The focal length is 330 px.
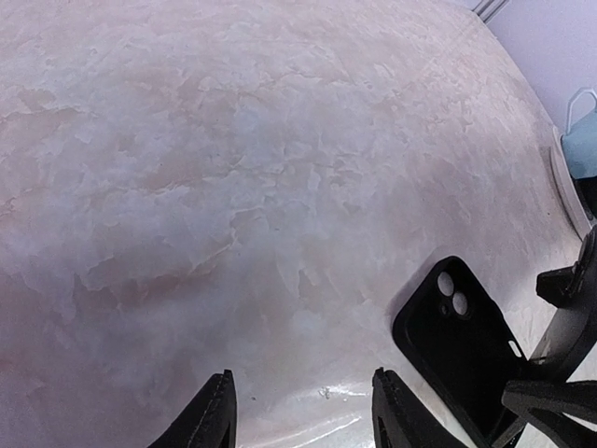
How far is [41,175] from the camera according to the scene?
0.430 feet

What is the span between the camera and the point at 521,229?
10.35 inches

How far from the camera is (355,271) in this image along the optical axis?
17.9 cm

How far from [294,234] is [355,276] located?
41 millimetres

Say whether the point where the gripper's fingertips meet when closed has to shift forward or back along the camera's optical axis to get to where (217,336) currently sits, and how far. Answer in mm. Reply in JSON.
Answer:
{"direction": "forward", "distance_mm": 47}

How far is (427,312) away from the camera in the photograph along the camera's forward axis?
18.4cm

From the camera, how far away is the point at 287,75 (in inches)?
8.46

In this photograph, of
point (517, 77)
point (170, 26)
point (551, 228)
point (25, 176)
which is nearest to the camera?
point (25, 176)

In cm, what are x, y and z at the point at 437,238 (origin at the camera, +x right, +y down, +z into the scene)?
(9.5, 0.9, 21.2)

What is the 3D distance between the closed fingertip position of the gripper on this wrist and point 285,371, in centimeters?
5.6

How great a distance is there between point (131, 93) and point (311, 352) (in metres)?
0.17

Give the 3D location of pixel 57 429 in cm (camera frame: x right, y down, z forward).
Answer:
(-10.6, 9.0, 9.6)

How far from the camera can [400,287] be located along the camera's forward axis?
7.36 inches

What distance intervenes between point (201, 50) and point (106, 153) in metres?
0.10

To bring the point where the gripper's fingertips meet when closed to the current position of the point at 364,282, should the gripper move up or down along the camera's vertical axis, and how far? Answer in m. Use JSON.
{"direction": "up", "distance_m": 0.019}

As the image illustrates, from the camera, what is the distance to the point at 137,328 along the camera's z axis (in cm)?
12.8

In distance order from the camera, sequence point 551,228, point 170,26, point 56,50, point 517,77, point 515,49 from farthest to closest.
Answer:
1. point 515,49
2. point 517,77
3. point 551,228
4. point 170,26
5. point 56,50

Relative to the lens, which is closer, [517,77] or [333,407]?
[333,407]

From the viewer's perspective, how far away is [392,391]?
7.8cm

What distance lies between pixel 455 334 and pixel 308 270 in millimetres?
108

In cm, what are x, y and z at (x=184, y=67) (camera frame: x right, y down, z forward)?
(-7.3, -10.0, 18.5)

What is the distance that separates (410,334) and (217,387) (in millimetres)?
126

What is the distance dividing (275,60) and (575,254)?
396 mm

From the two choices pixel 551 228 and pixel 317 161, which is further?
pixel 551 228

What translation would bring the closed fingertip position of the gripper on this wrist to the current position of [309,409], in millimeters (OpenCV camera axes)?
(3, 39, 48)

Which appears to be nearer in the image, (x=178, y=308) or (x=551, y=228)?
(x=178, y=308)

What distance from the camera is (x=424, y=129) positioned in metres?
0.25
